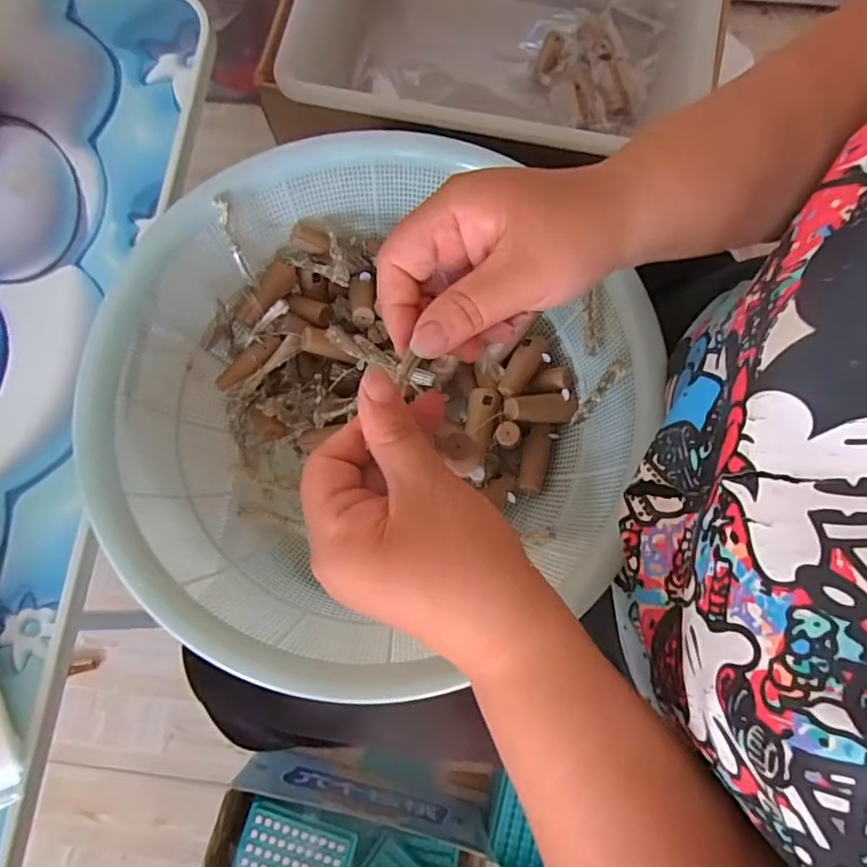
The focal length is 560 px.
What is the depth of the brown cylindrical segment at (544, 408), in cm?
38.4
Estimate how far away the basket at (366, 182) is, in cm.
35.7
